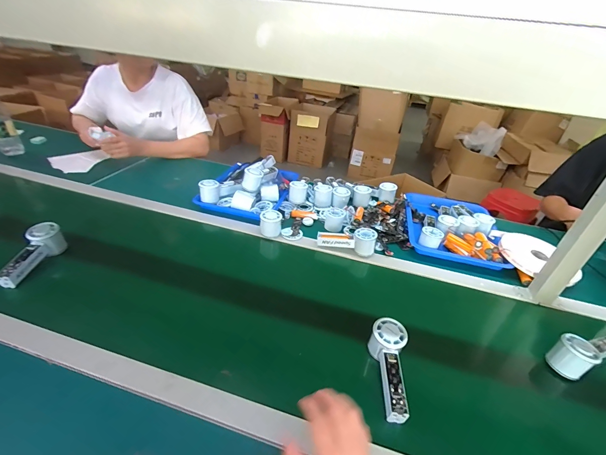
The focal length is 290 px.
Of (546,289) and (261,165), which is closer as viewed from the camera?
(546,289)

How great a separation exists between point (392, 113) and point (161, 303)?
2281 millimetres

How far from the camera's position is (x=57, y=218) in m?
0.969

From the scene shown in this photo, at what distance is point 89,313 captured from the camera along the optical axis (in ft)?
2.286

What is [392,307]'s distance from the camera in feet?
2.615

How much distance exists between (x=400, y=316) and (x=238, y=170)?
0.697 m

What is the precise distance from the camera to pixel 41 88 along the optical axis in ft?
6.920

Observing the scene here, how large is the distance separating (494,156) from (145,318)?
2.663 m

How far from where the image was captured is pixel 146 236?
1.257 meters

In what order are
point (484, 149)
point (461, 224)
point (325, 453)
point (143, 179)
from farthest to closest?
point (484, 149) → point (143, 179) → point (461, 224) → point (325, 453)

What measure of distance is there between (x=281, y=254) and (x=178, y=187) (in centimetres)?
47.0

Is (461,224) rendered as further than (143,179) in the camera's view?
No

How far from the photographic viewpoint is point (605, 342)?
561 mm

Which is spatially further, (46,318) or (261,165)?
(261,165)

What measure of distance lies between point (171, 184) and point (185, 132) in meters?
0.319

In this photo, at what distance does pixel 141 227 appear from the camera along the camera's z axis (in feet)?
3.965

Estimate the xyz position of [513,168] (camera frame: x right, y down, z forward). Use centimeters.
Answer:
(167.0, -47.1, 233.6)

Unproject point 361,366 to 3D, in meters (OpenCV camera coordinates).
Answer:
(0.112, 0.264, 0.558)

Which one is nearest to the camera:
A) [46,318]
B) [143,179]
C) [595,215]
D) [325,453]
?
[325,453]

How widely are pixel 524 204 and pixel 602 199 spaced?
146.9 centimetres

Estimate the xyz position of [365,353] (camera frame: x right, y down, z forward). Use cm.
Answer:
(11.9, 24.1, 56.2)

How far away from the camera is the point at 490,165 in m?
2.354

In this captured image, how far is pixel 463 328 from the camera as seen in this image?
733 millimetres
